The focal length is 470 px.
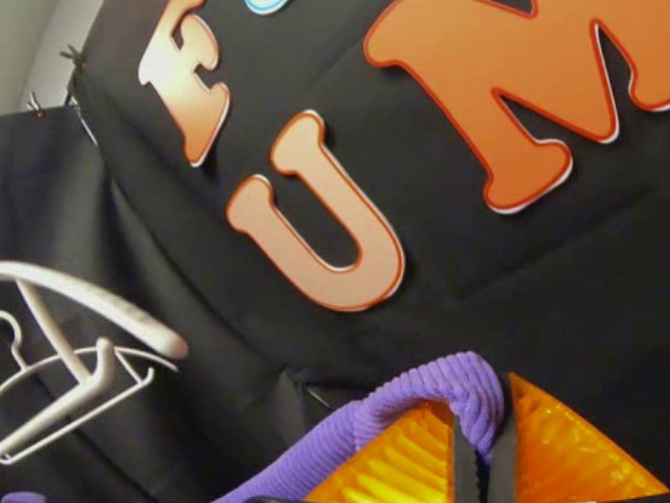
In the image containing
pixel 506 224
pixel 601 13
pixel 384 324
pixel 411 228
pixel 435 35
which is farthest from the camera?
pixel 384 324

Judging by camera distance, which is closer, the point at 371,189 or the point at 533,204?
the point at 533,204

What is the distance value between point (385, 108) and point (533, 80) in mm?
189

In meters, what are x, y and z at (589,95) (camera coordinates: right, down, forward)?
(0.270, -0.190, 0.416)

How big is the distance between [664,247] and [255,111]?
0.62 meters

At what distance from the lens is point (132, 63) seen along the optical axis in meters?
0.84

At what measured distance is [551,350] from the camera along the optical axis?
627 millimetres

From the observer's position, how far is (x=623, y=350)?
1.872 feet

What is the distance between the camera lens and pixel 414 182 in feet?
1.89

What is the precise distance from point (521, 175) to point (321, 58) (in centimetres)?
32.5

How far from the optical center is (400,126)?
0.55m

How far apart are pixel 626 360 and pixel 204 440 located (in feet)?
2.62

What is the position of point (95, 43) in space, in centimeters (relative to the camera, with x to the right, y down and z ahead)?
(-63.1, -50.9, 90.8)

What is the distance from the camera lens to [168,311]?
36.94 inches

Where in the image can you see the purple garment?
(415, 394)

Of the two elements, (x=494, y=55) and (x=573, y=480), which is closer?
(x=573, y=480)

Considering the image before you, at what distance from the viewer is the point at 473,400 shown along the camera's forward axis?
0.379 feet

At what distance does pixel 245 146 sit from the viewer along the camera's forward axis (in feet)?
2.32
